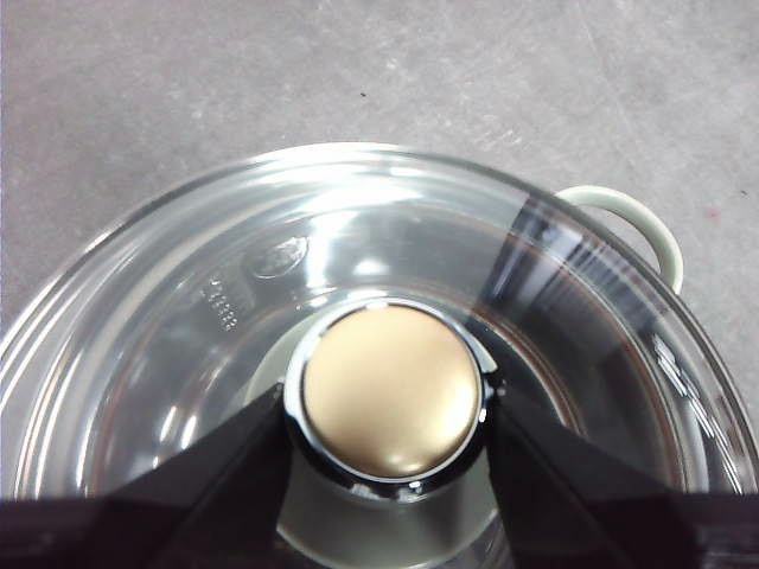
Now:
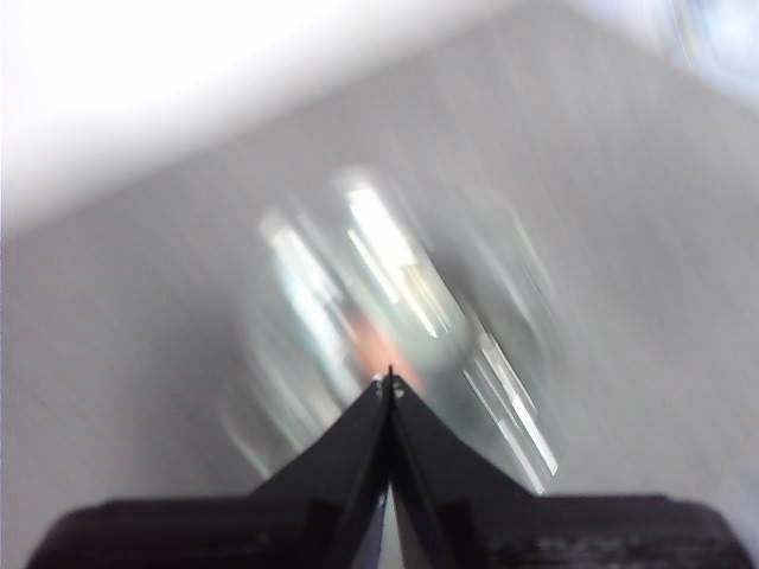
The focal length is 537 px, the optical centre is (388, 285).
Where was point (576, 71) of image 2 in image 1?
out of view
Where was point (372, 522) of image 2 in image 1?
on the gripper
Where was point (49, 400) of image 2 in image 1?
out of view
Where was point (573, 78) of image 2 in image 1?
out of view
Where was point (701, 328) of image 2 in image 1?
out of view
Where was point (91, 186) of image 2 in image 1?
out of view
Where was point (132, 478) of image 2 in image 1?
out of view
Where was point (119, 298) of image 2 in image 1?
out of view
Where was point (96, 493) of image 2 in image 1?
out of view
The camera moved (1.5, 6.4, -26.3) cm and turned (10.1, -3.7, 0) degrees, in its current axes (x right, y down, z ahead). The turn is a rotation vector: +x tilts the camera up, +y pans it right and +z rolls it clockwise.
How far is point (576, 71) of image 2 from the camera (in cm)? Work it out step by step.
Match in image 1: out of view, so can't triangulate
Depth by eye ≈ 82.7 cm
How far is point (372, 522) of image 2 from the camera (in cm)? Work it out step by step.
Match in image 1: it moves with the camera, so can't triangulate
Depth by eye ≈ 10.6 cm
